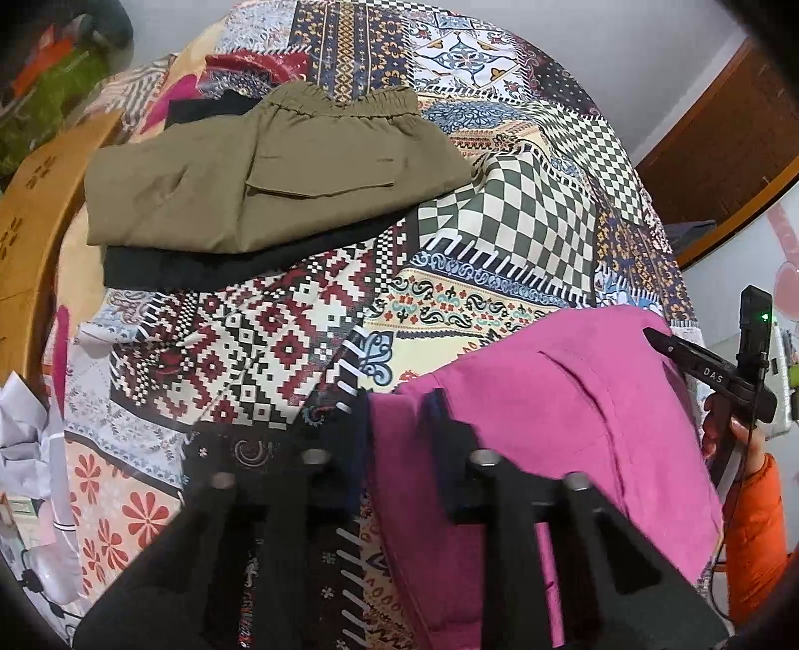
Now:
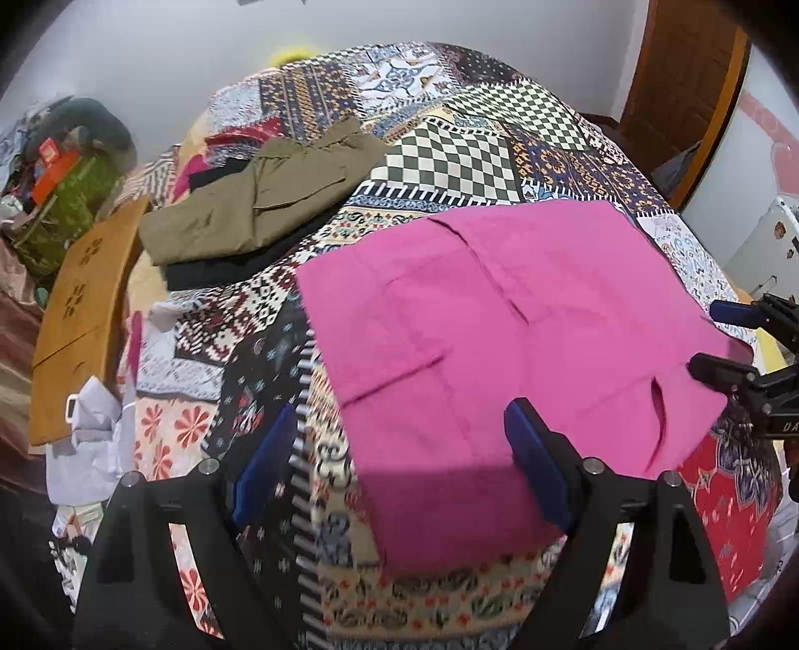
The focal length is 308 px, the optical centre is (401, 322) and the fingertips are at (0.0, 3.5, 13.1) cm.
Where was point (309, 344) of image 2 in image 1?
[354, 530]
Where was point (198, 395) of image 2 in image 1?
[147, 471]
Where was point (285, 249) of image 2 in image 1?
[282, 265]
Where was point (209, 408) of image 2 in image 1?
[167, 502]
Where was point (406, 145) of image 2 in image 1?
[509, 184]
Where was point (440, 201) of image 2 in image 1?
[523, 281]
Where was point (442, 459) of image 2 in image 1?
out of view
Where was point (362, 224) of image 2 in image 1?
[428, 300]
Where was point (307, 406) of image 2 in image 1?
[364, 621]
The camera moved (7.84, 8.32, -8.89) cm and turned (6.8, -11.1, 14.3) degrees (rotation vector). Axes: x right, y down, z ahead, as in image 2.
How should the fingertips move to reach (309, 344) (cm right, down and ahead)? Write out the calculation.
Match in image 1: (354, 530)
Lens distortion: too large to triangulate
Depth by eye ~ 18.2 cm
Right of the camera ~ -5.6 cm
Down from the camera ~ 1.4 cm
From the fingertips = (right, down, depth) - fingertips = (-5.6, 1.4, 18.2) - (0.0, 3.5, 13.1) = (-5.6, -2.1, 5.1) cm
If I closed now, would that point be between the fingertips? no
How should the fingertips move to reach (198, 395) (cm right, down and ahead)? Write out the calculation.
Match in image 1: (147, 471)
Lens distortion: too large to triangulate
Depth by eye ~ 23.3 cm
Right of the camera ~ -18.8 cm
Down from the camera ~ 6.8 cm
From the fingertips = (right, down, depth) - fingertips = (-18.8, 6.8, 23.3) - (0.0, 3.5, 13.1) = (-18.8, 3.3, 10.2) cm
If I closed now, would that point be between the fingertips? no
